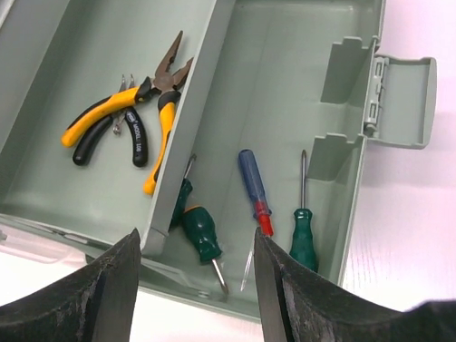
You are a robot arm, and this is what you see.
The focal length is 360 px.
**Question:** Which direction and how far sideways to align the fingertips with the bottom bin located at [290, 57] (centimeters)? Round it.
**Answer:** My estimate is 11 centimeters to the right.

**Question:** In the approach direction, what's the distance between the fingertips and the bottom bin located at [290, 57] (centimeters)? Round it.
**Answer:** It's 35 centimeters.

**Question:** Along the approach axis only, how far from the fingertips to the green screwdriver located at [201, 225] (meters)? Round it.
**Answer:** 0.14 meters or so.

